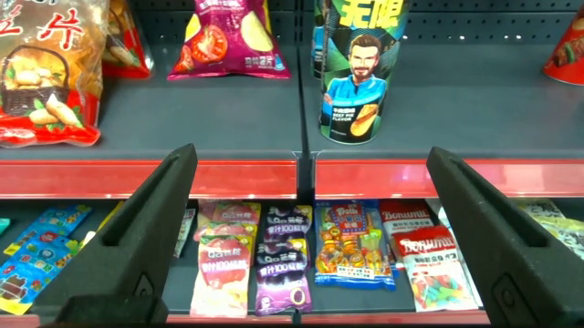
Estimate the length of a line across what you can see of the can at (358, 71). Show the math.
Real span ≈ 6.1 cm
Endpoints: (321, 70), (392, 72)
Span in pixels = √((392 − 321)² + (72 − 70)²) = 71 px
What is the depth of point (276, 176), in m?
0.288
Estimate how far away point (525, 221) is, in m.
0.083
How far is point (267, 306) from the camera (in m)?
0.567
